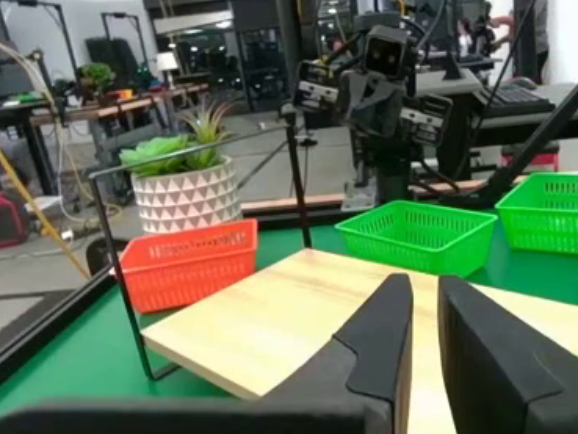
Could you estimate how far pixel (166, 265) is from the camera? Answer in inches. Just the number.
22.9
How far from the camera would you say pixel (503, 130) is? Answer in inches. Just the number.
43.7
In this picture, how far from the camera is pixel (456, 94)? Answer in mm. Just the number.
1122
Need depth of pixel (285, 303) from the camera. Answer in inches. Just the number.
18.0
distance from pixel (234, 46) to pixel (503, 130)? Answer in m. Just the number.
4.128
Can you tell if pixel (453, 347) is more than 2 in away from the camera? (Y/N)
Y
